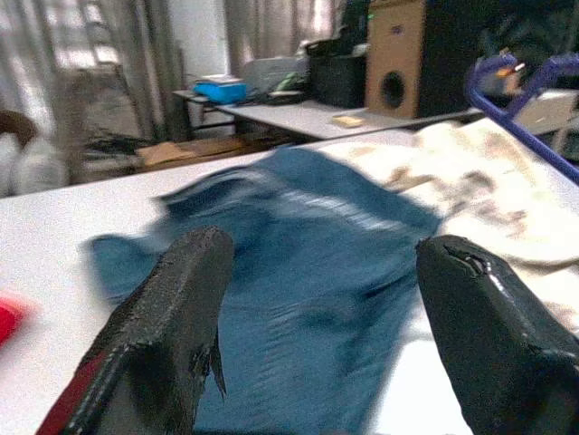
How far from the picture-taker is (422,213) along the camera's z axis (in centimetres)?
35.8

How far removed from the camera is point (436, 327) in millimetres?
90

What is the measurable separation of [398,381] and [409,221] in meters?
0.16

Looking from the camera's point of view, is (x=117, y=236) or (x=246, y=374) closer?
(x=246, y=374)

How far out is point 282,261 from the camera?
1.153 ft

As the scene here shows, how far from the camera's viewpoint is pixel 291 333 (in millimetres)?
271

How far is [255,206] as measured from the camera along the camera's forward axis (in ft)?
1.17

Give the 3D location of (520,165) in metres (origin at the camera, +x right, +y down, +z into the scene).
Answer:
(0.301, -0.072, 0.497)

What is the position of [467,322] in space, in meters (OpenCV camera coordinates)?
(0.035, 0.021, 0.076)

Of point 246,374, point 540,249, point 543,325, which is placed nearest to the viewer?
point 543,325

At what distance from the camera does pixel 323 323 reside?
0.28 meters

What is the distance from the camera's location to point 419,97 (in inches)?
40.68

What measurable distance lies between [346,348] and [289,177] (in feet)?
0.70

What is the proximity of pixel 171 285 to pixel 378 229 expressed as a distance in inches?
12.10

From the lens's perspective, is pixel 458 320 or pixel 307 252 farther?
pixel 307 252

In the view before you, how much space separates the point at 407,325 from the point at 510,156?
0.35 metres

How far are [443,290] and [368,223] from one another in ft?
0.94

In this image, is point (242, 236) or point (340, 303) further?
point (242, 236)

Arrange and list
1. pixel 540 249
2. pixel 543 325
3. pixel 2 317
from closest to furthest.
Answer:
pixel 543 325 < pixel 2 317 < pixel 540 249

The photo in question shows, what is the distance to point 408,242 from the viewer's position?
1.103 ft

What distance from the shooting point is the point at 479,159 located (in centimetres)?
50.0

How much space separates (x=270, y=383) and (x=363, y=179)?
0.791 ft

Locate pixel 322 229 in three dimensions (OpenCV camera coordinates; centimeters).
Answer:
(2.7, 1.0, 37.0)
